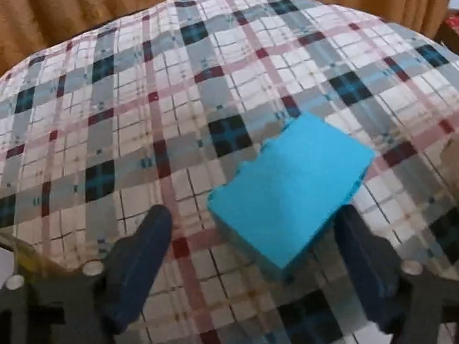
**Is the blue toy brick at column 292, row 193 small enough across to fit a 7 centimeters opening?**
Yes.

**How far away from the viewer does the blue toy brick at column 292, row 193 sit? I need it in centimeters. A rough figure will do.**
11 centimeters.

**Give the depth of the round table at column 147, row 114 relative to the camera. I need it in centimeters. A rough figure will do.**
18 centimeters.

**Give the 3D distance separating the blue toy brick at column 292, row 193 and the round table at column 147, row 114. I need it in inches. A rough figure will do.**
5 inches.

